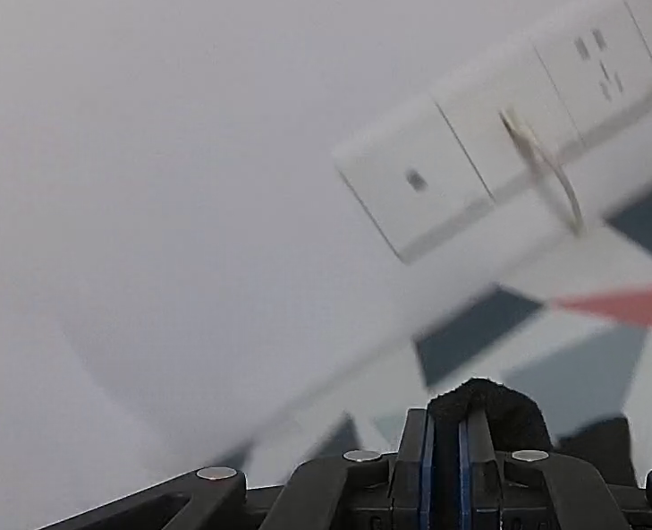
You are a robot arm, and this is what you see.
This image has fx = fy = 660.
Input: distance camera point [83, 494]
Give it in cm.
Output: 58.7 centimetres
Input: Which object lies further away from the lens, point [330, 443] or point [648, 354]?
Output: point [330, 443]
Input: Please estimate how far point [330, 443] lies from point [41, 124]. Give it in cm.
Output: 32.2 centimetres
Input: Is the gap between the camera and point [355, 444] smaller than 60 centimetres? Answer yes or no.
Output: yes
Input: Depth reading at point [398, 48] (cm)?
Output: 46.1 centimetres
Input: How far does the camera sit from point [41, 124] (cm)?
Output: 46.5 centimetres
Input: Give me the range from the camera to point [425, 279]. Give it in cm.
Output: 52.5 centimetres
